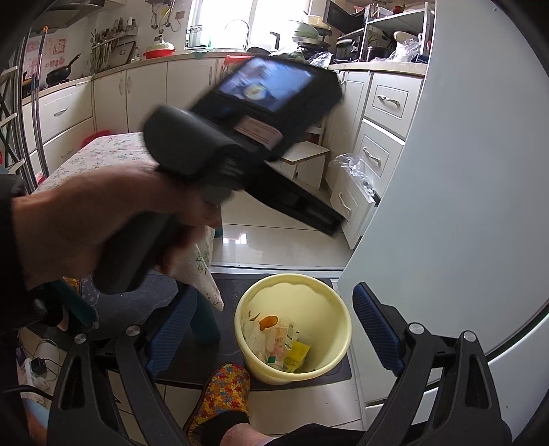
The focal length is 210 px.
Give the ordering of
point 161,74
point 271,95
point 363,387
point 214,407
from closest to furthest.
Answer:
1. point 271,95
2. point 214,407
3. point 363,387
4. point 161,74

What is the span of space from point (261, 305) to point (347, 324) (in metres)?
0.192

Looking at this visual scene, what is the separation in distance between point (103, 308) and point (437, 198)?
0.922 metres

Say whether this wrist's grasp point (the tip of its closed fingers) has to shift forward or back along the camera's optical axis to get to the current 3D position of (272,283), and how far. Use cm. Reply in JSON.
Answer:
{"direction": "forward", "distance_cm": 29.8}

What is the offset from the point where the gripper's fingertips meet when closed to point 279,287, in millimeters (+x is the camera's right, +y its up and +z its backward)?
(10, -85, -311)

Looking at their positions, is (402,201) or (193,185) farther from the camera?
(402,201)

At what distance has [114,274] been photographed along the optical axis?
0.101 metres

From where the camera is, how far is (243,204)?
1.042 m

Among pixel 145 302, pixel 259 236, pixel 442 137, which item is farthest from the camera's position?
pixel 259 236

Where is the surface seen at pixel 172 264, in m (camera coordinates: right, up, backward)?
(-0.071, -0.024, -0.133)

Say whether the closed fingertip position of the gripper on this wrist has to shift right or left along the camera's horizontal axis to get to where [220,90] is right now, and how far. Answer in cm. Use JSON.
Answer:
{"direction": "left", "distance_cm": 3.8}

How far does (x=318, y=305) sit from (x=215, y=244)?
0.511 meters

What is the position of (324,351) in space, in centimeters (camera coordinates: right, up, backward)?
(11.2, -27.3, -41.2)

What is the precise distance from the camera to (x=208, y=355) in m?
0.488

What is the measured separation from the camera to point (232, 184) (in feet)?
0.336

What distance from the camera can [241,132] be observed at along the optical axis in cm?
10.1

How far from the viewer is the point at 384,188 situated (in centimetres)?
61.9

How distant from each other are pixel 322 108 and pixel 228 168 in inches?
2.99

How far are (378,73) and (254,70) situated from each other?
0.787m

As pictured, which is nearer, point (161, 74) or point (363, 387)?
point (363, 387)

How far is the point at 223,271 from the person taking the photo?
2.349 feet

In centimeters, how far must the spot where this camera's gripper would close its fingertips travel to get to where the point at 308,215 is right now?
5.8

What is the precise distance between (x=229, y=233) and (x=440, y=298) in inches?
30.79

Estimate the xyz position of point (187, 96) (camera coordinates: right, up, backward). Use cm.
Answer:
(-61.3, 94.2, -118.0)

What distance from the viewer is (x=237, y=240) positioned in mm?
851

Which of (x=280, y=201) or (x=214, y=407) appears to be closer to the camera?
(x=280, y=201)

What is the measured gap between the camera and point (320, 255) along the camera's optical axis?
2.764 ft
